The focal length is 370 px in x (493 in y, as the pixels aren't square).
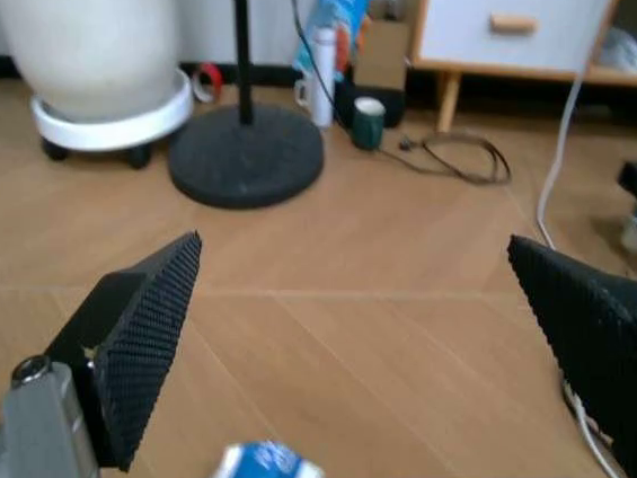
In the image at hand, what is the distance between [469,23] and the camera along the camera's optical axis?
0.992 metres

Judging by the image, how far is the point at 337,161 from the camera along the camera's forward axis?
40.35 inches

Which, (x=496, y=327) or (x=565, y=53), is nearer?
(x=496, y=327)

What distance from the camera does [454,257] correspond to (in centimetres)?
79.0

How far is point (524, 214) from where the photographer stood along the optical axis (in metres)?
0.908

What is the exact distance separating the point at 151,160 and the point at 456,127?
94.5 centimetres

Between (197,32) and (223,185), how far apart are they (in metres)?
0.663

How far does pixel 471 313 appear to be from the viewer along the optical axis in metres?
0.689

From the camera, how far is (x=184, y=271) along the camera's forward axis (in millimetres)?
107

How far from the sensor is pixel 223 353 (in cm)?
60.4

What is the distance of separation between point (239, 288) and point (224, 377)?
0.513ft

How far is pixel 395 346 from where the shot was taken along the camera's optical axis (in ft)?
2.077

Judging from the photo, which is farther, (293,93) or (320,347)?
(293,93)

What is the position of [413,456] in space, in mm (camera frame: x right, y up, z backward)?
(134, -231, -515)

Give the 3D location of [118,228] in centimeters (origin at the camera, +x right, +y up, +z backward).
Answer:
(-44.1, 1.8, -79.6)

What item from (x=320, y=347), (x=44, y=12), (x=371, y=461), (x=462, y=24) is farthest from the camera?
(x=462, y=24)

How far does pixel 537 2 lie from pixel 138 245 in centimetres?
110.3
